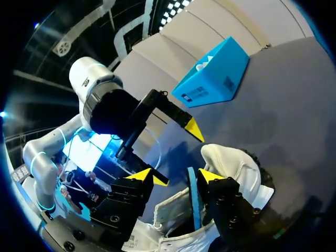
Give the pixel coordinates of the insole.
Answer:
[193,201]

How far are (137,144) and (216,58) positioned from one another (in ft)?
6.308

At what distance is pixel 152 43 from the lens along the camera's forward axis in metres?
1.547

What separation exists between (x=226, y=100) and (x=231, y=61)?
161mm

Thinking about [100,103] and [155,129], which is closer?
[100,103]

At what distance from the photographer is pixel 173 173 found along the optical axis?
35.9 cm

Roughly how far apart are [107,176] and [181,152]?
1802 mm

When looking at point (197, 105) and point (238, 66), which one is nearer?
point (238, 66)

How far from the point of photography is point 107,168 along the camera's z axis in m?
1.591

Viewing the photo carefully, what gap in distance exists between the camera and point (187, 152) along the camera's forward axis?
0.373 m

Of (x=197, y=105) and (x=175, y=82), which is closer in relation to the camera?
(x=197, y=105)

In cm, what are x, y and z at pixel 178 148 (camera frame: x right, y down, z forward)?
(1.1, 7.9, 45.1)

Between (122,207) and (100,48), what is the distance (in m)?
5.596

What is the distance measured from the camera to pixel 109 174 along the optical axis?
1.524 metres

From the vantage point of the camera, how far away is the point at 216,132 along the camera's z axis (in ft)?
1.004

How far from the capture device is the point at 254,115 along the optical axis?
0.211 meters

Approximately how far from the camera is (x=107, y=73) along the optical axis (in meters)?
0.162

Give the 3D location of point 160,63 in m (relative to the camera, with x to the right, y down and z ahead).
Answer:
(-0.260, -1.083, 1.592)
